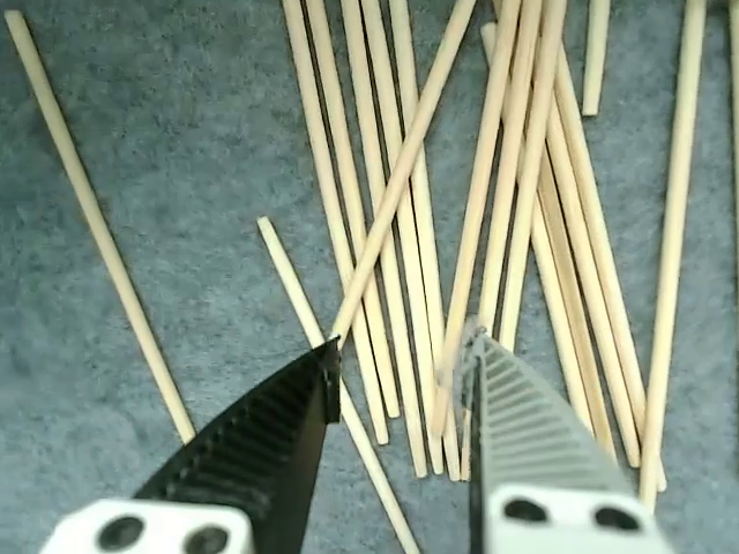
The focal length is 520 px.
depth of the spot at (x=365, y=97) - 16.8 centimetres
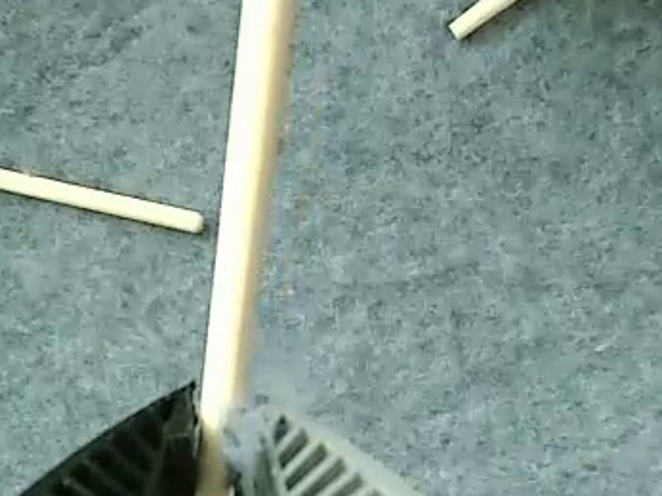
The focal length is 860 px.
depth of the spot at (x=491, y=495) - 24.0 centimetres
